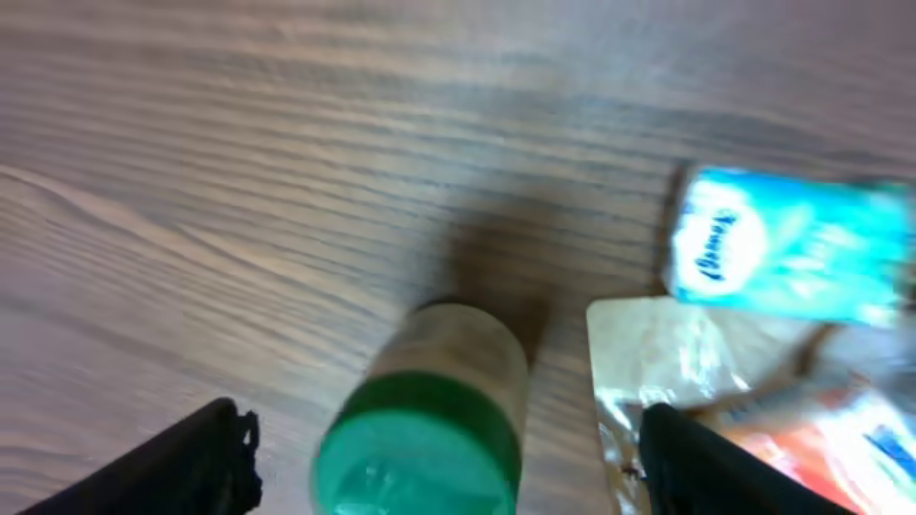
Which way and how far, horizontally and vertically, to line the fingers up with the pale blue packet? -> 11.6 cm to the right; 0.8 cm up
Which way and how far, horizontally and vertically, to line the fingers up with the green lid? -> 0.9 cm to the left; 2.4 cm down
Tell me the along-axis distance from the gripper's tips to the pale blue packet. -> 7.5 cm
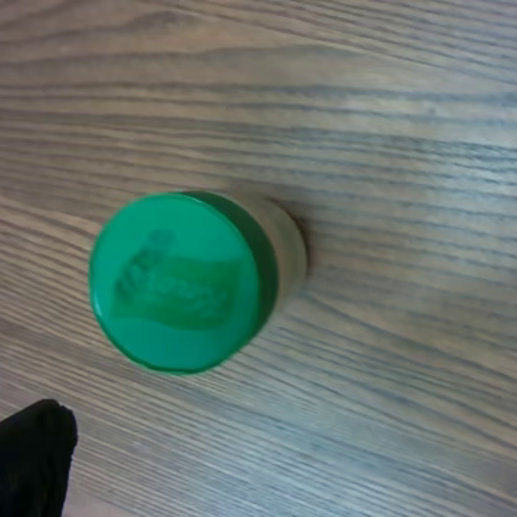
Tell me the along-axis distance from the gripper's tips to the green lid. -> 7.2 cm
